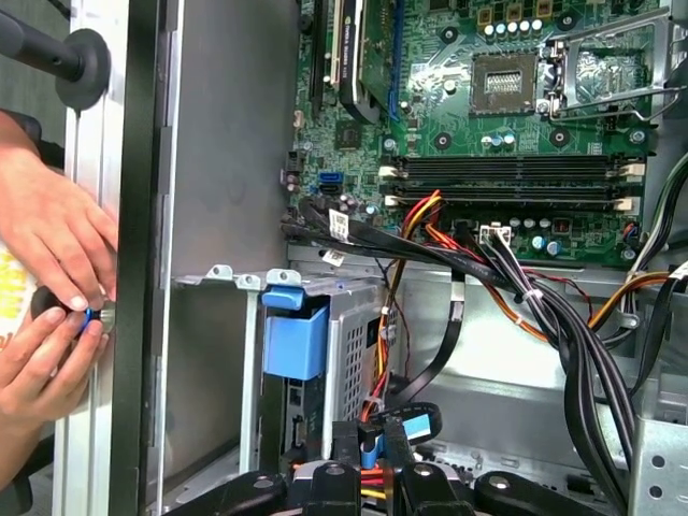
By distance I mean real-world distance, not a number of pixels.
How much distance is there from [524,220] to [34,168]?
460 millimetres

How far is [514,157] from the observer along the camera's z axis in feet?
0.913

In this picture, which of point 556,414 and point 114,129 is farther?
point 114,129

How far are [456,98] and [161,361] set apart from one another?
0.248 meters

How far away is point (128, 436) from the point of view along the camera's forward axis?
0.200 meters

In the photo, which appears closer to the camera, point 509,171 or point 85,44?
point 509,171

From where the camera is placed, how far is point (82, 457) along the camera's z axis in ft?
1.499

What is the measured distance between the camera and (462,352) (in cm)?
31.2

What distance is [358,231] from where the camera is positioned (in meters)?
0.246

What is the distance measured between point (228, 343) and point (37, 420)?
0.892 ft

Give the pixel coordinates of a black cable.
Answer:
[459, 324]

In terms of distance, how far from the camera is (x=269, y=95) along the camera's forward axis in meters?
0.308

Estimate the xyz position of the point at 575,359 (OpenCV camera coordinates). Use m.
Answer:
(0.110, 0.046, 0.200)

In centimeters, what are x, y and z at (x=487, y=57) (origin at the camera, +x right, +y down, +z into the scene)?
(9.8, -13.8, 28.6)

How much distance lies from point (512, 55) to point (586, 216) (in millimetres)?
117

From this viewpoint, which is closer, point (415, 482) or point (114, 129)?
point (415, 482)

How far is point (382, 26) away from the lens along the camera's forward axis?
27.1cm

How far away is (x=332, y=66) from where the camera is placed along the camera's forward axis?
1.028 feet

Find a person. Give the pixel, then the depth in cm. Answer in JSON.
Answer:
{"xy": [48, 230], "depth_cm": 39.2}
